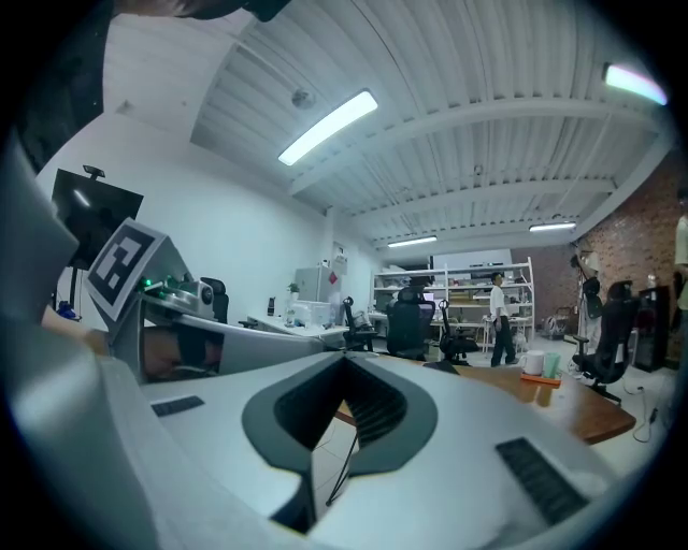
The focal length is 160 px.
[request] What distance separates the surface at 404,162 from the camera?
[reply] 192.7 centimeters
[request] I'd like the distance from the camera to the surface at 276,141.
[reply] 163.9 centimeters
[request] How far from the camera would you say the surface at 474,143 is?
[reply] 133.7 centimeters
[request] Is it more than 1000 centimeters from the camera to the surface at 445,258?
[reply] No
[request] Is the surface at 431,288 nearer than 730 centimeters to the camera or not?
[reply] Yes
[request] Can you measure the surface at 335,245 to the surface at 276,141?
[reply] 198.7 centimeters
